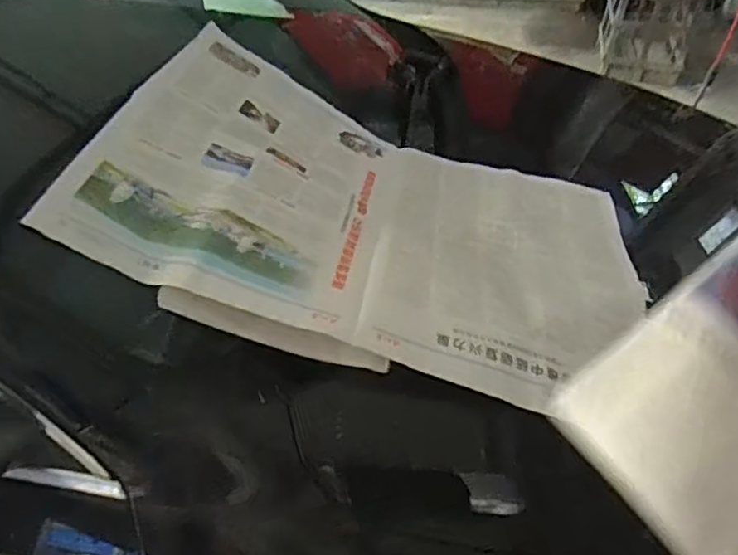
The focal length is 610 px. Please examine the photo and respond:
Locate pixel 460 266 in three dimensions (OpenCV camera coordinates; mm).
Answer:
(130, -15, 873)

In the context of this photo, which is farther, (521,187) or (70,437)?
(521,187)

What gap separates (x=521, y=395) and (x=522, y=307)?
137 millimetres

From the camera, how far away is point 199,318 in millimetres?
699

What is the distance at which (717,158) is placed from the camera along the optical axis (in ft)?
7.44

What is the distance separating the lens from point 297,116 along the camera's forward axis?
1.00 meters

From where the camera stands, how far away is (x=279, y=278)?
0.74 meters

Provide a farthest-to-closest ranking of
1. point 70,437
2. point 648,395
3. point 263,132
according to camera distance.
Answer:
point 263,132 → point 70,437 → point 648,395

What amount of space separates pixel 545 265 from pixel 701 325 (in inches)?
13.91

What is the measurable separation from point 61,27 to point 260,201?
156.4 cm

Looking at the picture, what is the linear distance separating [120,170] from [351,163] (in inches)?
14.86

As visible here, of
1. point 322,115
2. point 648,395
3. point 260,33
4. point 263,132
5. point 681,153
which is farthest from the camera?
point 681,153

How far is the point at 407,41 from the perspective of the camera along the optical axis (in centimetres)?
174.9

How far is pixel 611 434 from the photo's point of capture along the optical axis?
52.6cm

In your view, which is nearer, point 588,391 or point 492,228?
point 588,391

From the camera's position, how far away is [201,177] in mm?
797

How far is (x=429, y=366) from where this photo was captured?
0.71m

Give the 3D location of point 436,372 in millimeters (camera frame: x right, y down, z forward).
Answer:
(77, 109, 706)

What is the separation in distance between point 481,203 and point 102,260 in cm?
60.2

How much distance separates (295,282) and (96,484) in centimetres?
31.0

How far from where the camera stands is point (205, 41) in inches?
39.67

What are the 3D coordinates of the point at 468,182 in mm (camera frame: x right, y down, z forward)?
(172, -164, 1069)

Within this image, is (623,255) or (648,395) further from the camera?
(623,255)
